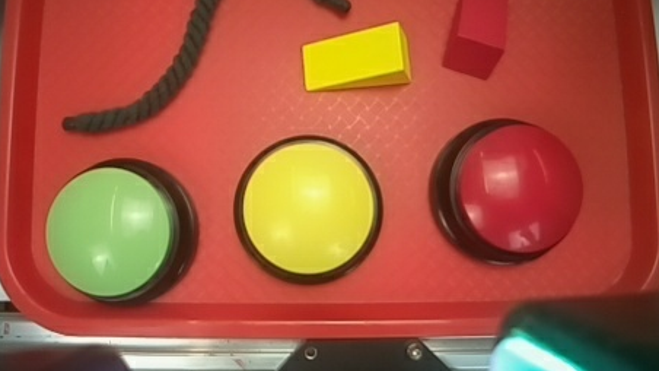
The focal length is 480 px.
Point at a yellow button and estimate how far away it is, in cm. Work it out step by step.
Pixel: (309, 206)
Edge pixels: (308, 138), (308, 282)
Size in pixels = 282 - 138 = 144 px
Real size ≈ 8.2 cm
Distance from the camera = focal length × real size / size in pixels = 480 × 8.2 / 144 = 27.3 cm
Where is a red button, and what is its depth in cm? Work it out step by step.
Pixel: (515, 187)
Edge pixels: (474, 143), (565, 234)
Size in pixels = √((565 - 474)² + (234 - 143)²) = 129 px
Real size ≈ 7.3 cm
Distance from the camera = focal length × real size / size in pixels = 480 × 7.3 / 129 = 27.2 cm
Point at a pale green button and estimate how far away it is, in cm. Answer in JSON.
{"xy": [114, 231], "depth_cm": 25.9}
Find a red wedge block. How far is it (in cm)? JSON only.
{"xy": [477, 28], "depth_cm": 29.1}
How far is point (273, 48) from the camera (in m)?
0.31
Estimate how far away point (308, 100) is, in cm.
30.8
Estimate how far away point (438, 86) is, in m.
0.31
